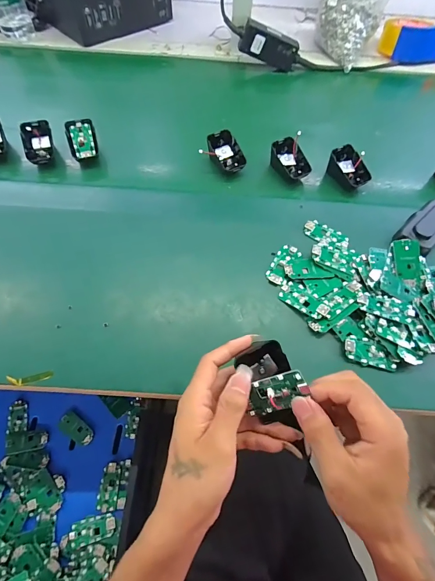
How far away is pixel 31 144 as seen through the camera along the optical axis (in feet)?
1.688

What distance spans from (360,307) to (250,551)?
0.314 metres

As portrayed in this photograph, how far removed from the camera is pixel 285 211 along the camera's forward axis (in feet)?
1.608

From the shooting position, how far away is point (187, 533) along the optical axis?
23.2cm

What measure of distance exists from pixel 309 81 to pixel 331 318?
59.0 centimetres

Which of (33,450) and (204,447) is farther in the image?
(33,450)

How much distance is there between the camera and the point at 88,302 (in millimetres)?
409

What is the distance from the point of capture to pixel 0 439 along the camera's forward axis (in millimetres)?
539

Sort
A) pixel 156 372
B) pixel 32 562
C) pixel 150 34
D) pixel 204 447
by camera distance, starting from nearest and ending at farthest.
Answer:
pixel 204 447 → pixel 156 372 → pixel 32 562 → pixel 150 34

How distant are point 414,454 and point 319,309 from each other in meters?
0.877

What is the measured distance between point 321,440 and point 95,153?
510mm

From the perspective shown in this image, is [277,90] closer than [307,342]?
No

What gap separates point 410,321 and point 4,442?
633 mm

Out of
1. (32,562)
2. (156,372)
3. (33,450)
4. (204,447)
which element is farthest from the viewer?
(33,450)

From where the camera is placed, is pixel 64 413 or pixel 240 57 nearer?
pixel 64 413

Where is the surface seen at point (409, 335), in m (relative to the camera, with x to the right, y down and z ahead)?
(0.226, 0.053, 0.387)

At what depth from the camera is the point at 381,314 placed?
39.5 centimetres

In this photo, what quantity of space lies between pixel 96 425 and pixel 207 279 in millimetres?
327

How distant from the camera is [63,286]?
0.415 meters

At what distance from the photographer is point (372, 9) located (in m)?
0.671

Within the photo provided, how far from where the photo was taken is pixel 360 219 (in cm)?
47.6

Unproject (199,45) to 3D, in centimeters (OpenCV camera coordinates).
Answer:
(-4.1, -54.3, 72.8)

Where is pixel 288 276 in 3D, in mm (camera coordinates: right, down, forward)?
(93, -18, 430)
